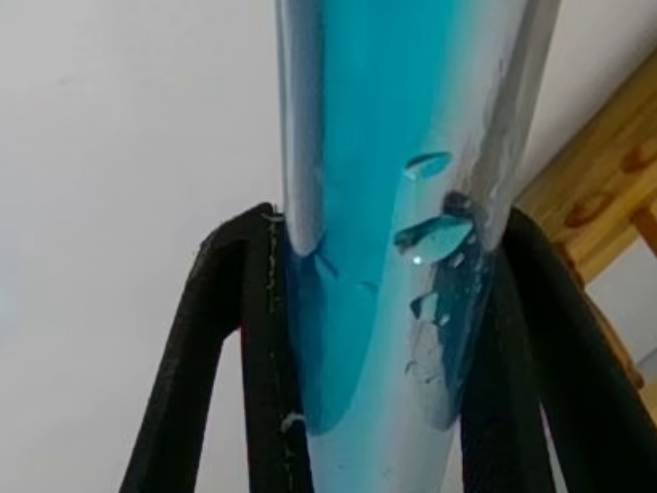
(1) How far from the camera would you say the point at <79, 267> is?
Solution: ~11.5 in
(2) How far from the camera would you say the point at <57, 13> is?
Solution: ~8.5 in
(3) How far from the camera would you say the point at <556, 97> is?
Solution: ~12.6 in
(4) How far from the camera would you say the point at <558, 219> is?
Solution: ~14.1 in
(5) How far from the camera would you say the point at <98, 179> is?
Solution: ~10.4 in
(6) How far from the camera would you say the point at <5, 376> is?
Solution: ~12.7 in
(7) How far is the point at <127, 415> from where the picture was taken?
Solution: ~15.0 in
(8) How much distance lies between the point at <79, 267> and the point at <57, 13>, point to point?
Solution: ~3.8 in
